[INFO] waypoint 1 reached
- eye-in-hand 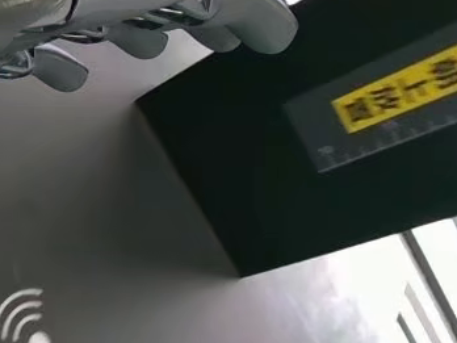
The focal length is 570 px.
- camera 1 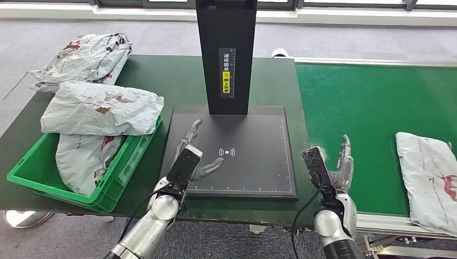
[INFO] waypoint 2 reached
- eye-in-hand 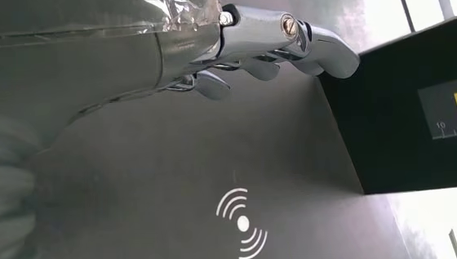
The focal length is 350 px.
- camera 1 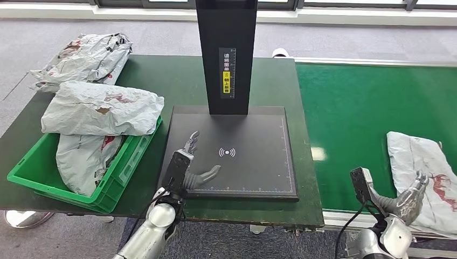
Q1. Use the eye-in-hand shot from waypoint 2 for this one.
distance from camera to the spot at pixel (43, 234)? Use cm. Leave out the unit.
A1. 17.4

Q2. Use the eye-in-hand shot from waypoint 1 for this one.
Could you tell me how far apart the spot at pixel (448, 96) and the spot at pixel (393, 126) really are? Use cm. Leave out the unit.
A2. 3.1

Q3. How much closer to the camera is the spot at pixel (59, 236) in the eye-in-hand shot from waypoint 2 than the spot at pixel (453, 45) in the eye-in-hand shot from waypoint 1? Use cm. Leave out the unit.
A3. 11.0

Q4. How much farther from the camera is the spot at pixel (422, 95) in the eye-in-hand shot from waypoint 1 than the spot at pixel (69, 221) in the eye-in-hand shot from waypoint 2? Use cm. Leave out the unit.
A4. 12.1

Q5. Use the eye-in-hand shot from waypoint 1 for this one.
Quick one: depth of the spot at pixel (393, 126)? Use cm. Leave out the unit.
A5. 31.7

